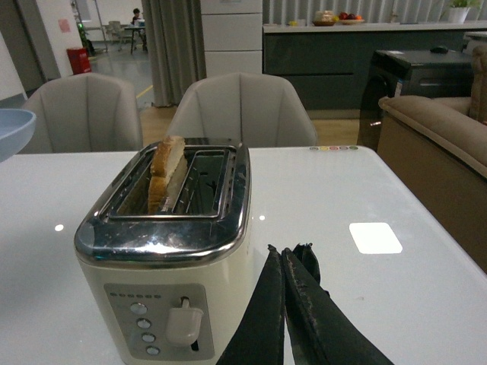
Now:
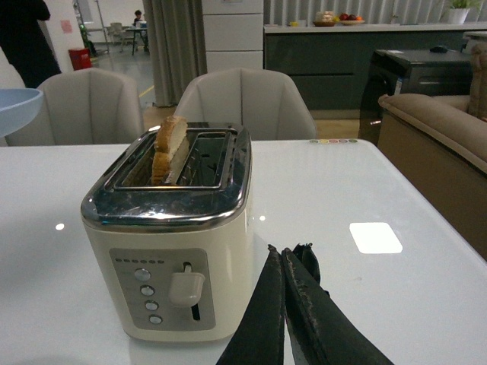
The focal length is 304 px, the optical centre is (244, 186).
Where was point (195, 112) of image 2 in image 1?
[193, 117]
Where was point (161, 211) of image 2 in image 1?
[158, 245]
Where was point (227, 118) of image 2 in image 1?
[226, 122]
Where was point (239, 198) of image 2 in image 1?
[239, 228]
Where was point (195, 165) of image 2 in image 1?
[193, 185]
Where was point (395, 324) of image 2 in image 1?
[398, 347]
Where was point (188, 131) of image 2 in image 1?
[186, 149]
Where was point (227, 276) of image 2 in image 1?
[226, 307]
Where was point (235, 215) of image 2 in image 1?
[235, 247]
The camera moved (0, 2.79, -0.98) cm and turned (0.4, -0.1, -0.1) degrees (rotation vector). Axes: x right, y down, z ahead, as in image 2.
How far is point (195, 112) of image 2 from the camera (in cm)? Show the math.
In image 1: (193, 117)
Lens distortion: small
With the camera's turn undone = (193, 117) rotated by (-0.4, 0.1, 0.1) degrees = (194, 119)
Parallax in y = 119 - 112 = 7 px, too small to triangulate
Depth ≈ 98.4 cm
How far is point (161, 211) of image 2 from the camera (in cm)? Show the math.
In image 1: (158, 245)
Lens distortion: small
With the camera's turn undone = (158, 245) rotated by (-0.4, 0.1, 0.1) degrees = (158, 247)
Parallax in y = 247 - 211 = 36 px
Pixels from centre = 247 - 186 = 61 px
Depth = (focal length * move down - pixels from centre * move ahead) / parallax = (304 * 2.79 - 61 * (-0.98)) / 36 = (848.16 - (-59.78)) / 36 = 907.94 / 36 = 25.2 cm
